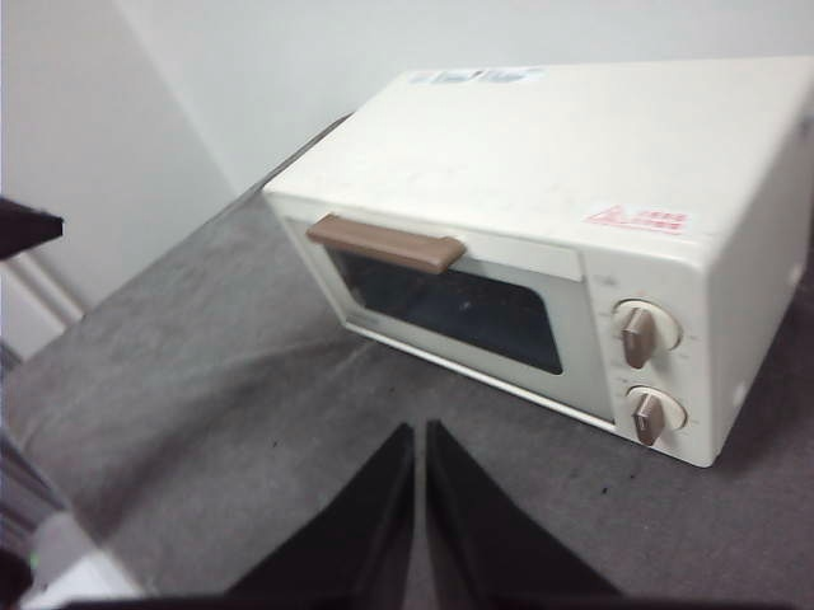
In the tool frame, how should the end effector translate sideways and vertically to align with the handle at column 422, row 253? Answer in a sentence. In the gripper's own frame, pointing the fingers straight at the handle at column 422, row 253 calls for a shift of 3 mm right and 30 mm down.
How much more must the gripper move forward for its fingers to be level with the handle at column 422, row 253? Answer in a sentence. The forward distance from the fingertips along the gripper's axis to the handle at column 422, row 253 is 247 mm.
